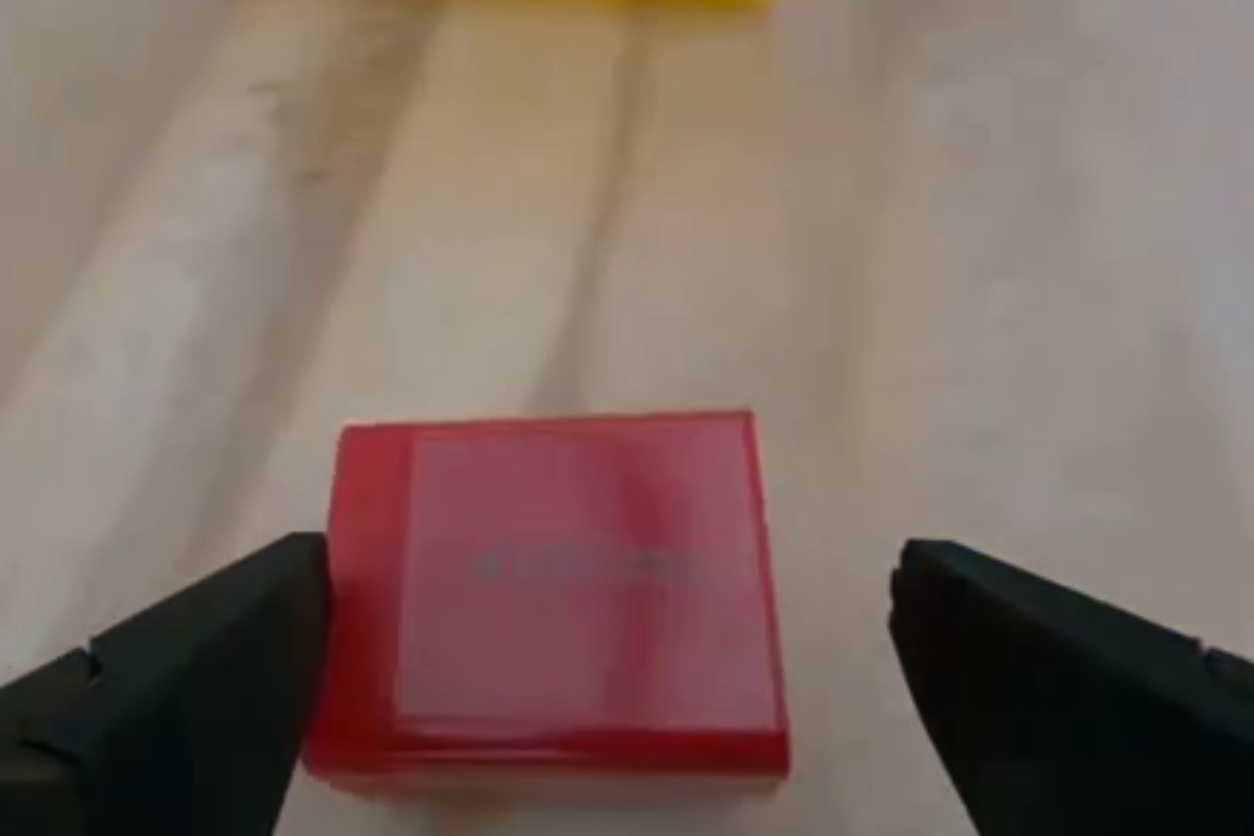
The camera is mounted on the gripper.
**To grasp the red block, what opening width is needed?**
50 mm wide.

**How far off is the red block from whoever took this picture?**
103 mm from the camera.

